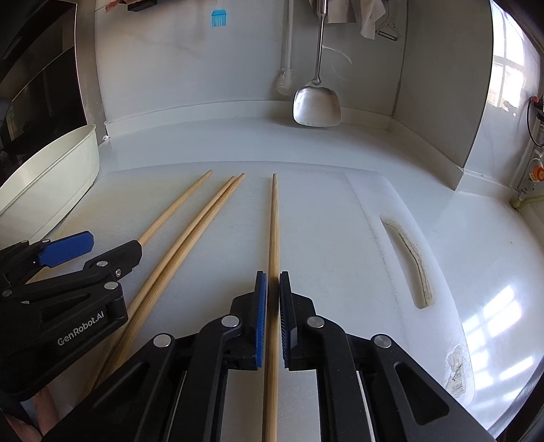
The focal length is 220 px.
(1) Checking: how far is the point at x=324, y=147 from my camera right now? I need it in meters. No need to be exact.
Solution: 0.32 m
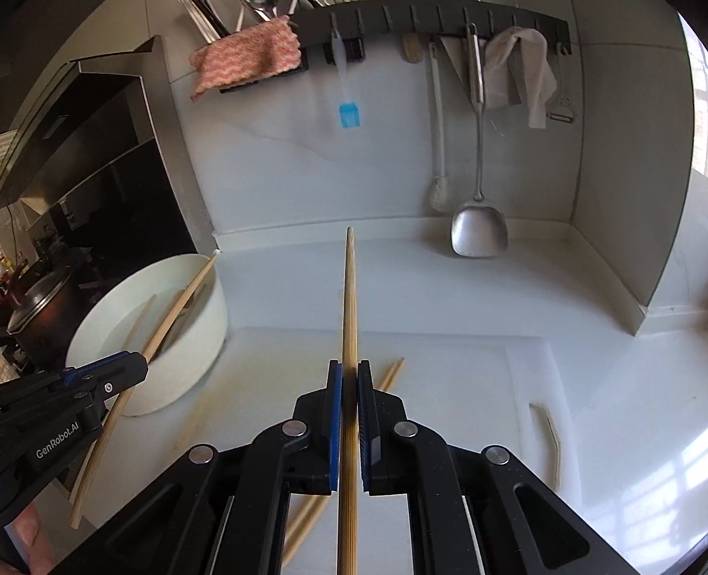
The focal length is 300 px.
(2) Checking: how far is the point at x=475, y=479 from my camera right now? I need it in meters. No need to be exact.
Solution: 0.06 m
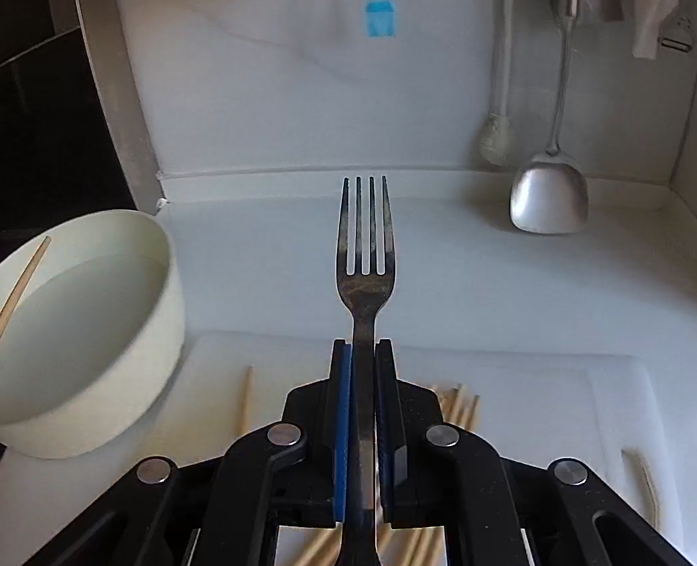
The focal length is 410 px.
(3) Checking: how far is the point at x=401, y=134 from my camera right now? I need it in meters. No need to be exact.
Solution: 0.47 m
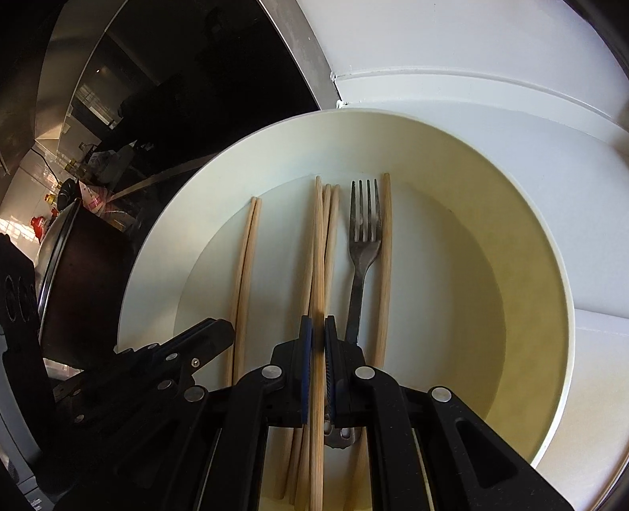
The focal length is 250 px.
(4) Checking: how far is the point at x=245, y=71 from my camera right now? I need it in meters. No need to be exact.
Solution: 0.19 m
